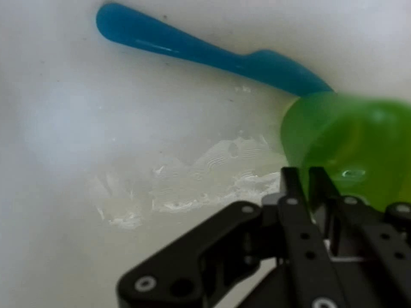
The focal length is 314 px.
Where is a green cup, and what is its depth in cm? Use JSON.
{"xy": [374, 149], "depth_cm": 18.6}
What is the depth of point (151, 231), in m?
0.243
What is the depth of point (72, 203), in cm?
22.5
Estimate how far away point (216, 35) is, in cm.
21.0
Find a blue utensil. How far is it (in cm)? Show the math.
Pixel: (225, 58)
Edges: (96, 16), (331, 89)
Span in pixels = √((331 − 96)² + (89 − 16)²) = 246 px
Actual span ≈ 16.2 cm
Depth = focal length × actual span / span in pixels = 314 × 16.2 / 246 = 20.7 cm
